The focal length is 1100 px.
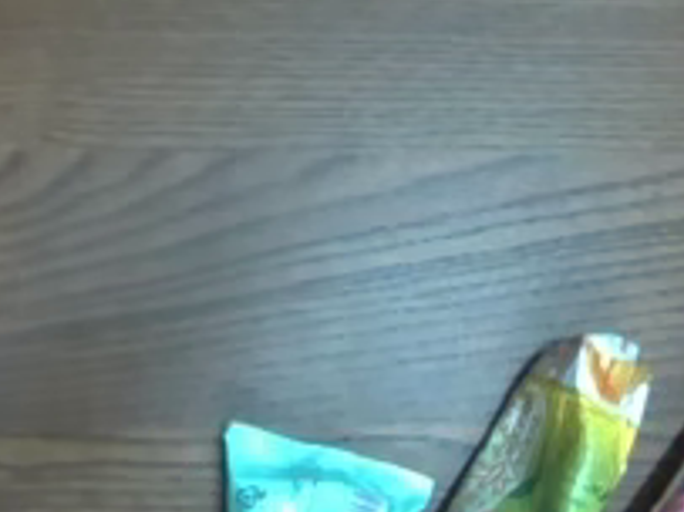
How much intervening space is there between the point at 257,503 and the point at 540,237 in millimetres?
171

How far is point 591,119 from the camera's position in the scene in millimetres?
505

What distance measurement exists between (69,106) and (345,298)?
0.491 ft

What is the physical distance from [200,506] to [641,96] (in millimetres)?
272

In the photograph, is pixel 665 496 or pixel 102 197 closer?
pixel 665 496

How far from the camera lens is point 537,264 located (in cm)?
49.2

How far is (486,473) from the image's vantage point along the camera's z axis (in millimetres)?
452

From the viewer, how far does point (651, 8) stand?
0.516m

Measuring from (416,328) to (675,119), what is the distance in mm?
158

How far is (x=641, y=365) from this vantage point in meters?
0.441

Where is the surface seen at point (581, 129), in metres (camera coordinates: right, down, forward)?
(0.111, -0.059, 0.503)

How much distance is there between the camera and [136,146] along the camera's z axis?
48.6 cm

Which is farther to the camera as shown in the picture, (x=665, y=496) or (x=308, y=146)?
(x=308, y=146)

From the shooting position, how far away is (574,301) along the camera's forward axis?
491mm

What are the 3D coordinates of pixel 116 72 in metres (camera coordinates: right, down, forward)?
(-0.102, -0.083, 0.490)

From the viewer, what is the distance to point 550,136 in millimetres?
502

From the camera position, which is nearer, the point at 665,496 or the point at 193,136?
the point at 665,496

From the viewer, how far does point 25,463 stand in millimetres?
462

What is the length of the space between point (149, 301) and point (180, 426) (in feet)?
0.179

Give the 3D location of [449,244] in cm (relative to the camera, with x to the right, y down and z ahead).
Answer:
(4.8, -0.6, 49.0)

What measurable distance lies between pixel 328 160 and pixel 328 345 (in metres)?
0.083
